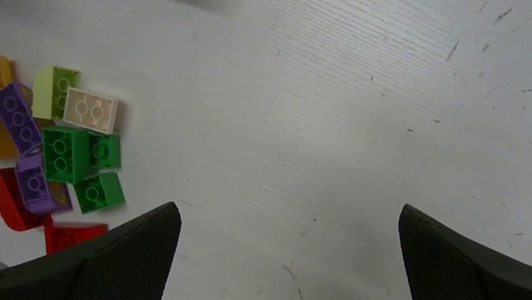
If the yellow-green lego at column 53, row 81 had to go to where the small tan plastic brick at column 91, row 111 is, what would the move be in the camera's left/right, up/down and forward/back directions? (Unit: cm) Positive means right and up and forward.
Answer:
[+3.1, -2.6, +0.5]
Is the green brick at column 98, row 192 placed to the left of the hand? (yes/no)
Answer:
Yes
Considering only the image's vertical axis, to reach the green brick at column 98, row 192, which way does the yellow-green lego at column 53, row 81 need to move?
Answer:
down
